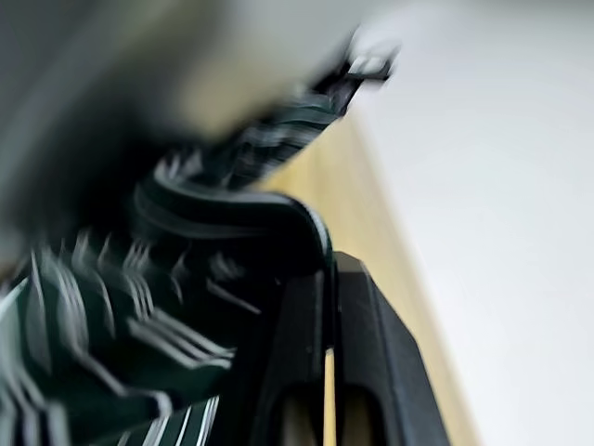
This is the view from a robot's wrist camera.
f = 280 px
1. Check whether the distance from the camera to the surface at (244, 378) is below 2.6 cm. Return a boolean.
False
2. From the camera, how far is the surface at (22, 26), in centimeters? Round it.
11
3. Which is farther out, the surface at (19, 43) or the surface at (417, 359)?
surface at (19, 43)
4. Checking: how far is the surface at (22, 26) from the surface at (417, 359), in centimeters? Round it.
19
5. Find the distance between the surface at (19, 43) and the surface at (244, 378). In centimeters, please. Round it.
17
